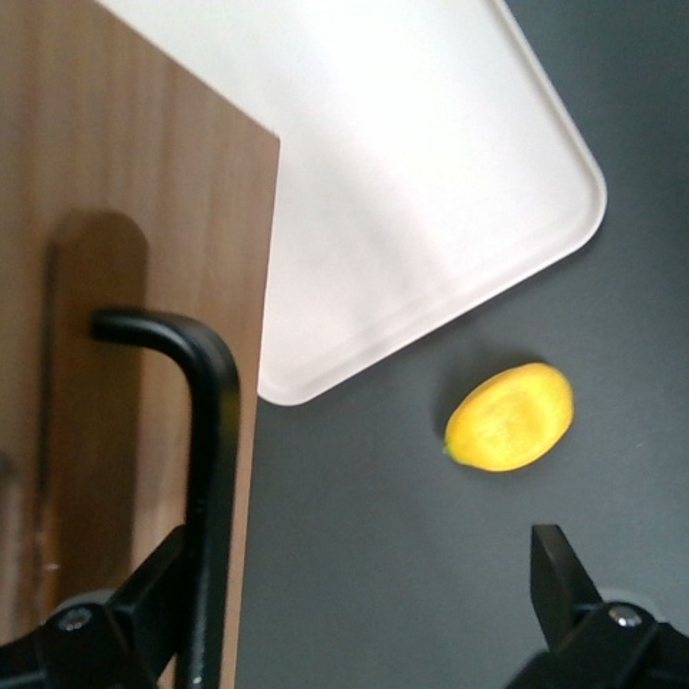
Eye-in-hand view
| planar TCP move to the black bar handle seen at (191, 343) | 4 cm left; 6 cm up. |
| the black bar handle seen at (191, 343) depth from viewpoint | 12 cm. |
